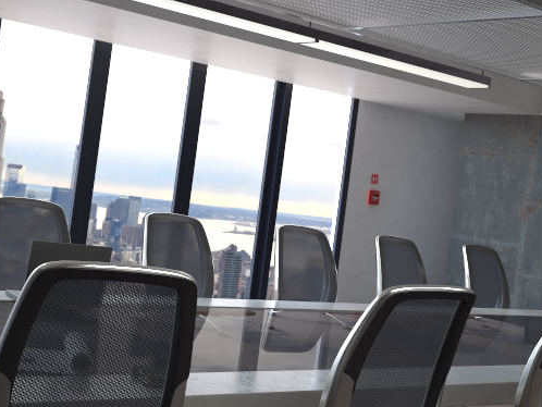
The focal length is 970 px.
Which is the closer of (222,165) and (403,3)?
(403,3)

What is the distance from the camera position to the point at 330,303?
5.81 meters

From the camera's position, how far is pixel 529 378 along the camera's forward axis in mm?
3386

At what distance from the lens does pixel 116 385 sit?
7.74 feet

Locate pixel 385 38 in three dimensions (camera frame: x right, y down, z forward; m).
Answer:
(0.65, -0.94, 5.47)

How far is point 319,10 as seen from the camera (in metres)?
4.90

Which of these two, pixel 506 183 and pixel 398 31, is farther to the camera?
pixel 506 183

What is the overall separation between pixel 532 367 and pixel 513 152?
753cm

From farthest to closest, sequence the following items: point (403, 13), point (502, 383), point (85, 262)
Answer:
point (403, 13) > point (502, 383) > point (85, 262)

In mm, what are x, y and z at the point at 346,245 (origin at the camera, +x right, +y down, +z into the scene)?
(878, 485, 11331)

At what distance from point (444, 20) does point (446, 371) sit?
2224 millimetres

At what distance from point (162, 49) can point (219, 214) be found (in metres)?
2.08

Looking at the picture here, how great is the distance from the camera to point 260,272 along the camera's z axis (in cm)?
1058

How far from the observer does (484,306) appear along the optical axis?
286 inches

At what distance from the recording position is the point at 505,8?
432cm

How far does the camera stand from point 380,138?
11534 mm

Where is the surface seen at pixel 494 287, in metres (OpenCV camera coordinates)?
(1.67, 0.63, 7.34)

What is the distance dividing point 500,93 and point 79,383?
8254mm

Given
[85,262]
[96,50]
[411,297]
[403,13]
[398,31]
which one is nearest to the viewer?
[85,262]

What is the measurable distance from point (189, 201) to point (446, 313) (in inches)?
278

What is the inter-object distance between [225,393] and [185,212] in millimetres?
7023

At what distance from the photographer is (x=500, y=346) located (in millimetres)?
4890
